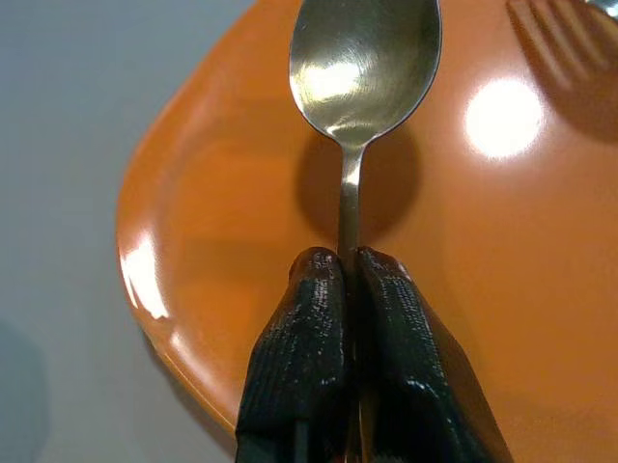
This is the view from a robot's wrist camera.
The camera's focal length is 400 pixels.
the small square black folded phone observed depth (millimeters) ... No small square black folded phone in this image
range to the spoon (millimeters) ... 112
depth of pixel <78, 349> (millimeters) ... 140
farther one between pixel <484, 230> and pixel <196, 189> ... pixel <196, 189>
